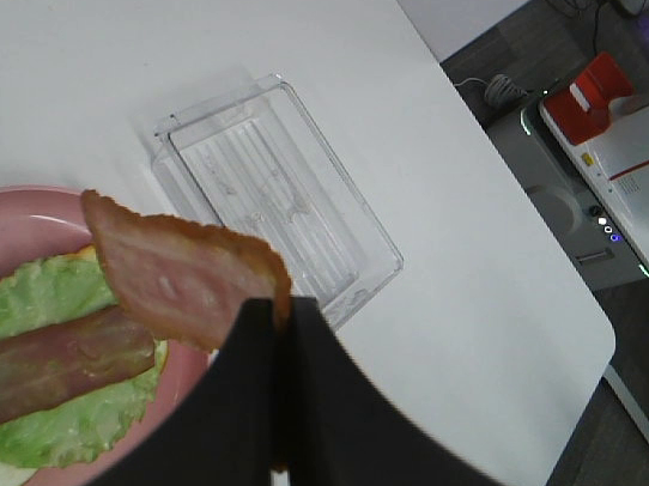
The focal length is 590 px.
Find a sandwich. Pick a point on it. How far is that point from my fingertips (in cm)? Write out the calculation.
Where the fingertips would meet: pixel (275, 340), depth ≈ 12.1 cm
Sandwich: pixel (47, 360), depth ≈ 33.7 cm
Ahead = object depth - fingertip depth = 33.7 - 12.1 = 21.6 cm
Right of the fingertips ≈ -12.9 cm
Down from the fingertips ≈ 6.7 cm
Straight-line distance = √(ahead² + right² + down²) = √(21.6² + (-12.9)² + 6.7²) = 26.0 cm
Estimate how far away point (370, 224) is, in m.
0.496
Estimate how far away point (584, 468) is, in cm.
171.5
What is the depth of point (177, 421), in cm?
7.5
